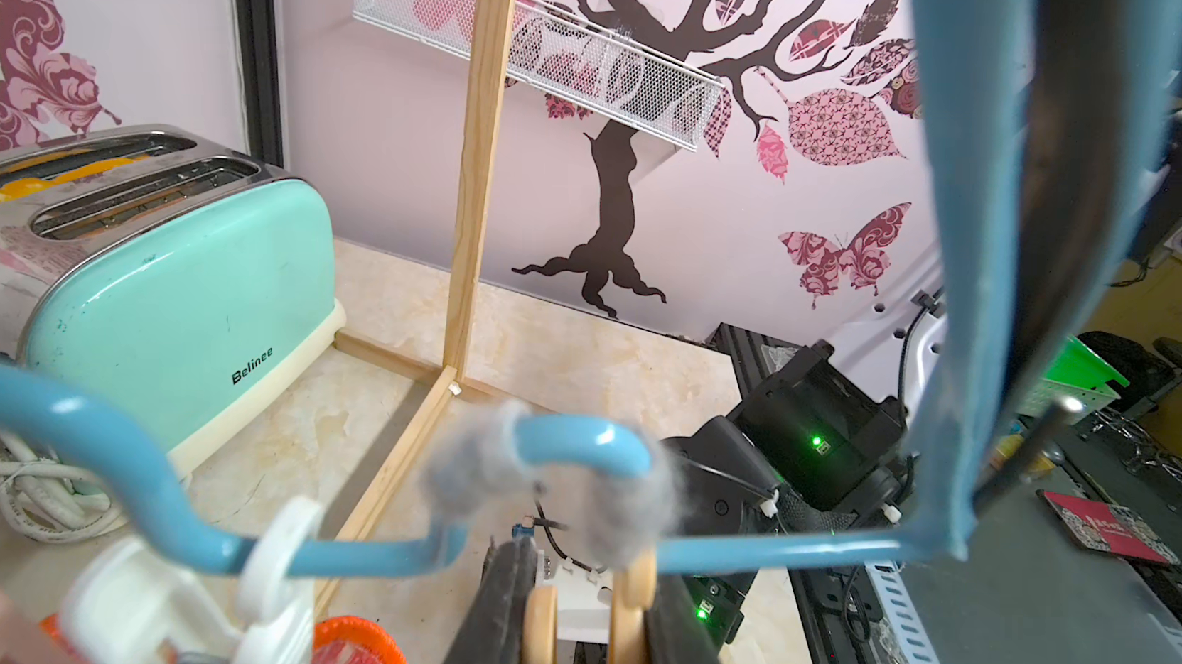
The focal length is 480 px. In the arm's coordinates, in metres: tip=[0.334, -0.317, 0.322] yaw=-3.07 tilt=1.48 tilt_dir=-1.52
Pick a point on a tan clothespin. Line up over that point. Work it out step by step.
Tan clothespin: at (625, 627)
Where the gripper would land: below the image
Error right in the image ≈ 0.005 m
Error up in the image ≈ -0.016 m, after correcting for the viewing angle (in raw pixels, the point is above the landing spot)
Image right, in the arm's axes = (cos(yaw), sin(yaw)) = (cos(-3.07), sin(-3.07)) = (-0.997, -0.072)
Image up, in the arm's axes = (-sin(yaw), cos(yaw)) = (0.072, -0.997)
Move = error right × image right + error up × image up = 0.005 × (-0.997, -0.072) + (-0.016) × (0.072, -0.997) = (-0.006, 0.016) m
Target = tip + move = (0.334, -0.317) + (-0.006, 0.016) = (0.328, -0.301) m
Length of the move = √((-0.006)² + 0.016²) = 0.017 m
Lined up before the move (within 0.02 m)? 0.017 < 0.02, so yes
